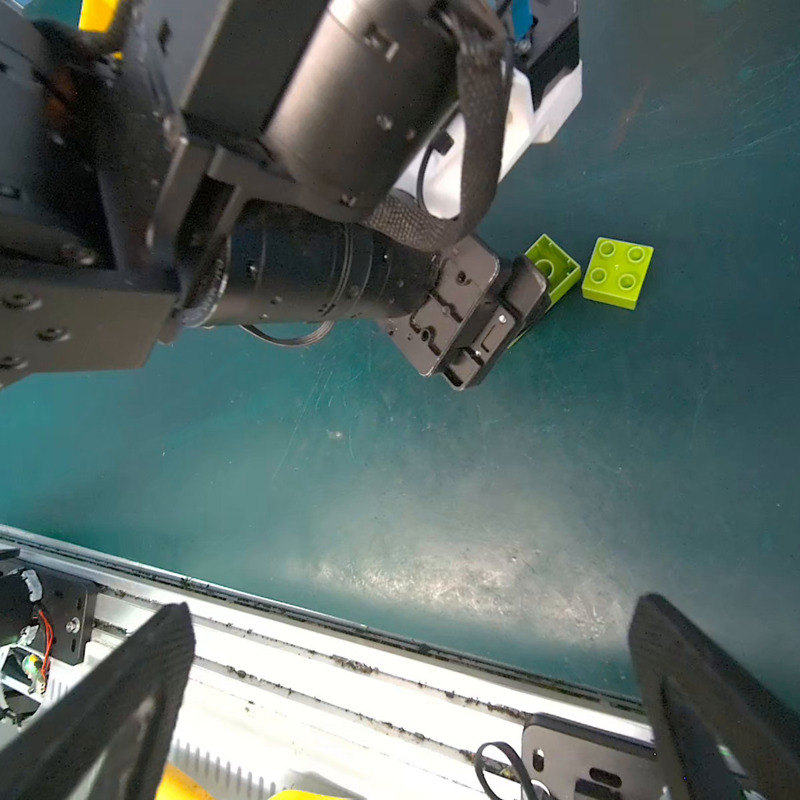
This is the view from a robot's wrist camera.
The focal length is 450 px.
Would the square lime lego at (619, 259) remain out ahead of the end effector after it moves 0.09m forward?
a. No
b. Yes
Answer: b
End effector frame, image vertical: up or down toward the square lime lego at (619, 259)?
a. up
b. down
Answer: a
How far should you strafe to line up with the square lime lego at (619, 259)?
a. right 0.131m
b. left 0.131m
Answer: a
